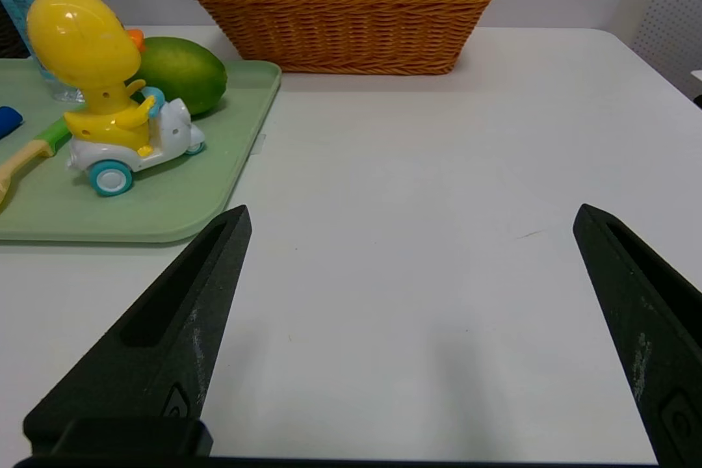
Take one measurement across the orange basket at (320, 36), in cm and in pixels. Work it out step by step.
True size ≈ 24.0 cm
Opposite edges: (227, 37), (467, 37)
Apparent size = 467 - 227 = 240 px
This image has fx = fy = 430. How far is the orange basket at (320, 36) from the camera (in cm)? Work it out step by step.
Distance = focal length · true size / apparent size = 430 · 24.0 / 240 = 43.0 cm
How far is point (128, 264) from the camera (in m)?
0.238
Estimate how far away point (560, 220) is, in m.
0.272
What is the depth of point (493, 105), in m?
0.405
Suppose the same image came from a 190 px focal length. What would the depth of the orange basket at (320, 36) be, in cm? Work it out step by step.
Distance = focal length · true size / apparent size = 190 · 24.0 / 240 = 19.0 cm
